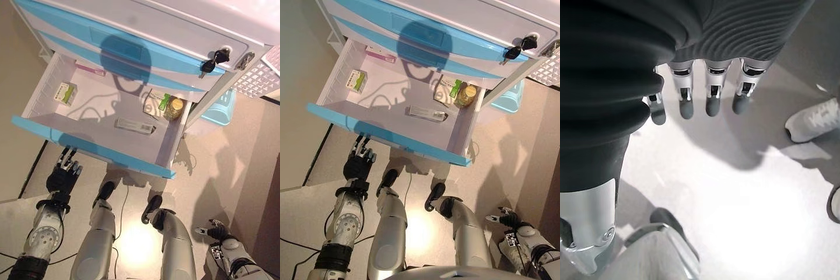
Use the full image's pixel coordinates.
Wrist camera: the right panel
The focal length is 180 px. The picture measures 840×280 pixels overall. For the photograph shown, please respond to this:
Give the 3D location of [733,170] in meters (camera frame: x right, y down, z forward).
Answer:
(0.111, 0.103, 0.595)

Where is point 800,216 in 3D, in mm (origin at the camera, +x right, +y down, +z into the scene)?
(314, 240, 558)

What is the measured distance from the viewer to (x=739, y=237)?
0.538 meters

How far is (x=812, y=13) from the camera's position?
2.431 feet

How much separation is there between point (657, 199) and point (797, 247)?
0.444 meters

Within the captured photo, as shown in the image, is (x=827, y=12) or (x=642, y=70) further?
(x=827, y=12)

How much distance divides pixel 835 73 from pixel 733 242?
707mm

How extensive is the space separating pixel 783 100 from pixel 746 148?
0.230 meters

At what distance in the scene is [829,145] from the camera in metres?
0.617

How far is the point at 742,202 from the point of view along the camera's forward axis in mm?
570

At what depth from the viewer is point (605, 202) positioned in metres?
0.065

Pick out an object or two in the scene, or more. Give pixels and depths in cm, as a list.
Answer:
- pale floor (750,193): 57.7 cm

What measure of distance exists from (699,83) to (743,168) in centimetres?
34.8

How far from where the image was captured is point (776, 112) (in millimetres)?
644

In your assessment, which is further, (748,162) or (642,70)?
(748,162)

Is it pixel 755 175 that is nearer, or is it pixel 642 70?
pixel 642 70

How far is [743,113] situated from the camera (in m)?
0.643

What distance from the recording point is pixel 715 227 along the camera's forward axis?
21.55 inches
